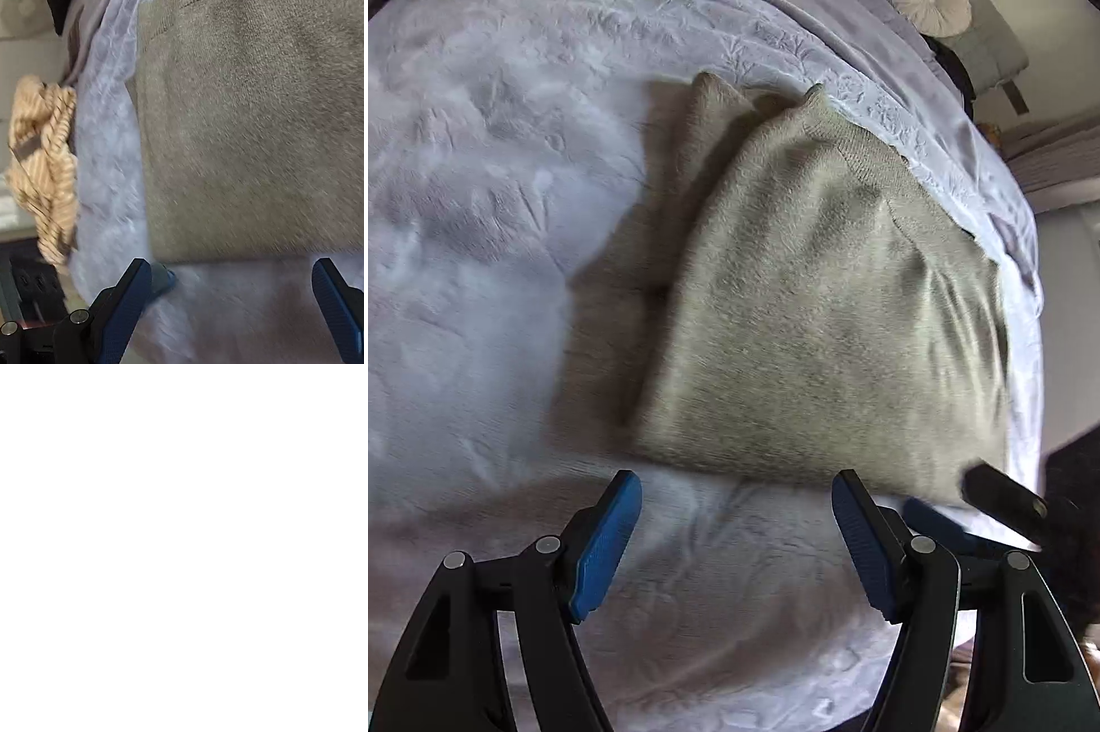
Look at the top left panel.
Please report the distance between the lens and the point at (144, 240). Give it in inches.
12.6 inches.

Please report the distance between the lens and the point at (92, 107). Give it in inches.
19.6 inches.

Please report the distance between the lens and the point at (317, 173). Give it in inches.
4.5 inches.

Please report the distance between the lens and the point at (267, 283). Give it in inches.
6.0 inches.

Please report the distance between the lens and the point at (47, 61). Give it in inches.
68.4 inches.

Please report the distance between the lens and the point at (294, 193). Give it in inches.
4.9 inches.

